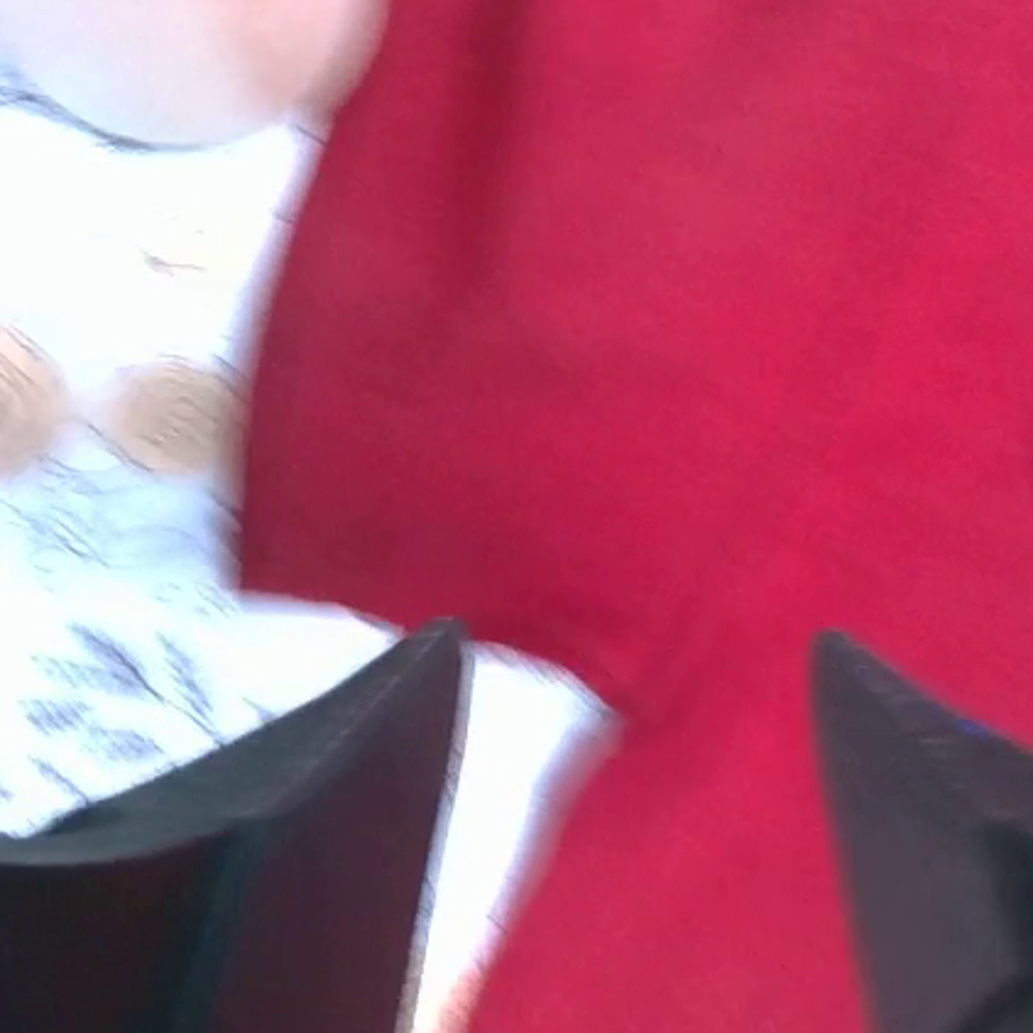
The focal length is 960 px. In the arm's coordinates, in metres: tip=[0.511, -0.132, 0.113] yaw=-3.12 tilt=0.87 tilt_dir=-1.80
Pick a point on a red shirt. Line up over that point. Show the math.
Red shirt: at (708, 265)
Spot straight below the gripper: (537, 591)
Error right in the picture ≈ 0.042 m
Error up in the picture ≈ 0.081 m
Picture right, in the arm's axes = (cos(yaw), sin(yaw)) = (cos(-3.12), sin(-3.12)) = (-1.000, -0.022)
Picture up, in the arm's axes = (-sin(yaw), cos(yaw)) = (0.022, -1.000)
Move = error right · picture right + error up · picture up = 0.042 · (-1.000, -0.022) + 0.081 · (0.022, -1.000) = (-0.040, -0.082) m
Goal = tip + move = (0.511, -0.132) + (-0.040, -0.082) = (0.471, -0.214) m
Length of the move = √((-0.040)² + (-0.082)²) = 0.091 m
Lined up before moving (within 0.02 m)? 0.091 ≥ 0.02, so no
